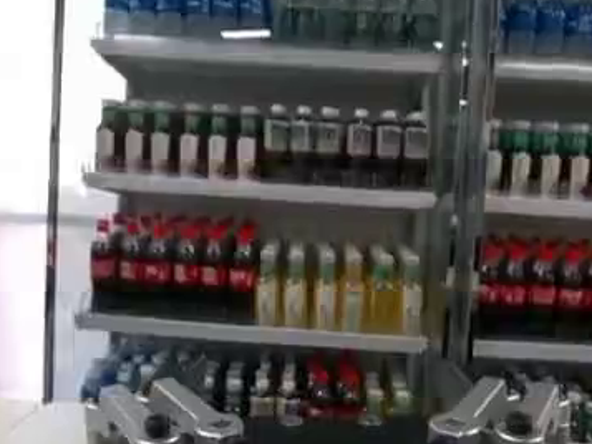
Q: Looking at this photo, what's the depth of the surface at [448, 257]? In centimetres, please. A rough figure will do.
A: About 128 cm
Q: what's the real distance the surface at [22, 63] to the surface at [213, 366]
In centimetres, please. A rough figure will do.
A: About 133 cm
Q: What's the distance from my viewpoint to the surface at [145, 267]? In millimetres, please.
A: About 1368 mm
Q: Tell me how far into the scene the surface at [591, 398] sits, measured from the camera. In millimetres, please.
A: About 1424 mm
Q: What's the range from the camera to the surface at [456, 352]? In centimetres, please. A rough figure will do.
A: About 125 cm
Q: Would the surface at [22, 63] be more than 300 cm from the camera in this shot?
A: No
